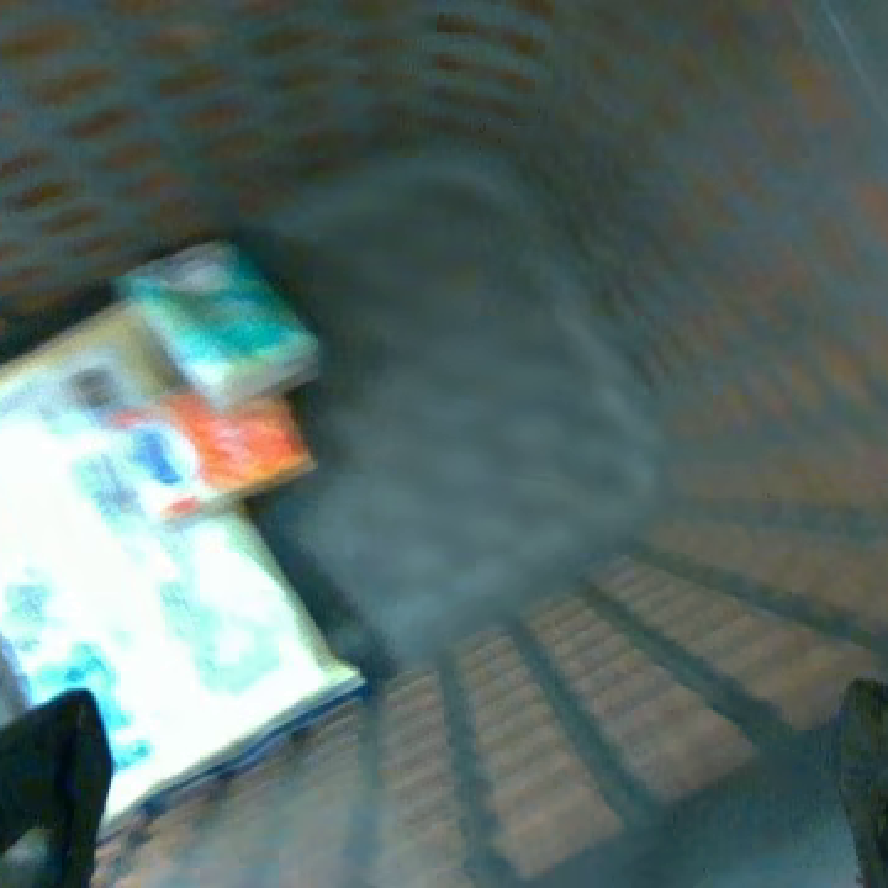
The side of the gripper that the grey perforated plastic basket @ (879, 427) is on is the right.
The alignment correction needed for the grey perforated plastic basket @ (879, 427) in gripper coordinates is 12.2 centimetres to the right and 2.9 centimetres down.
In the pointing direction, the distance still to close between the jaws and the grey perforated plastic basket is 14.9 centimetres.
